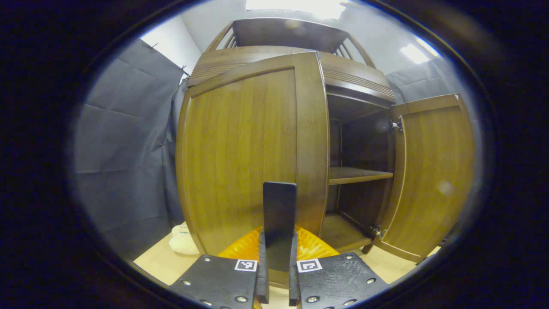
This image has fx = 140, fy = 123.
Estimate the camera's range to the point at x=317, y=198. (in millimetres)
167

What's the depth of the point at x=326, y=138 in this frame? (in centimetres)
16.7

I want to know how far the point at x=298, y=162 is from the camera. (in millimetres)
179

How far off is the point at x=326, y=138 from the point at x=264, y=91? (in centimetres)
12.4

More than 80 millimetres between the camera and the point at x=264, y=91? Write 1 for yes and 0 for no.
1

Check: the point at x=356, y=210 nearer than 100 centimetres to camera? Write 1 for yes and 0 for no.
1

